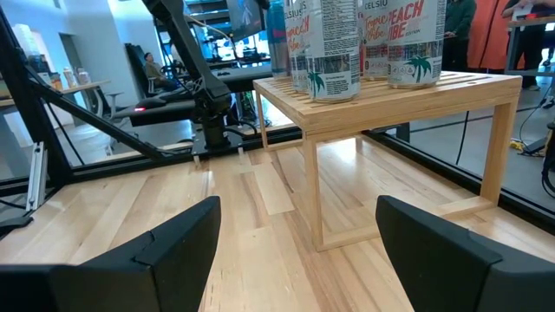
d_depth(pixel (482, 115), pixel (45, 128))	2795 mm
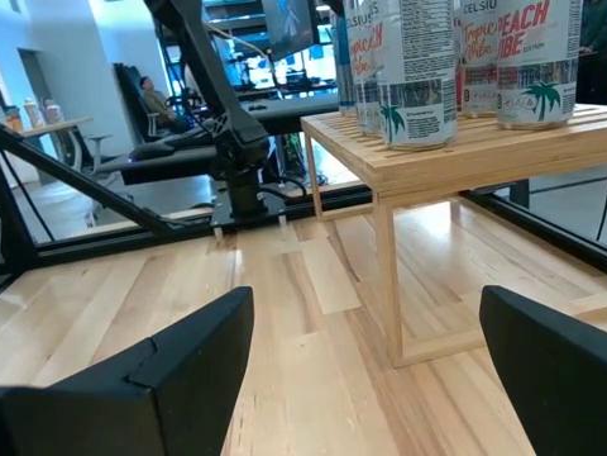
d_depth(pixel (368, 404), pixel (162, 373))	237 mm
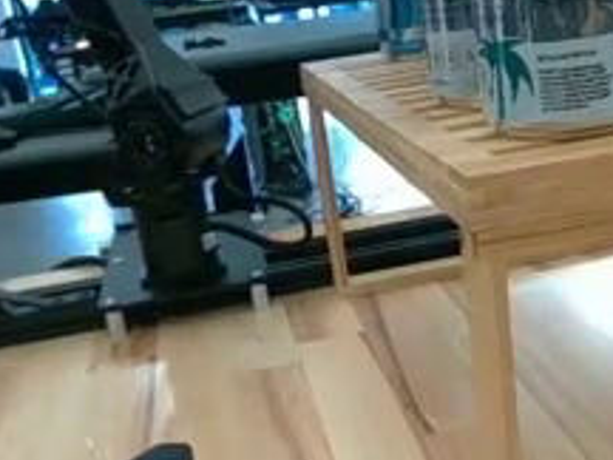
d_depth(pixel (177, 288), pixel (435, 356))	134 mm
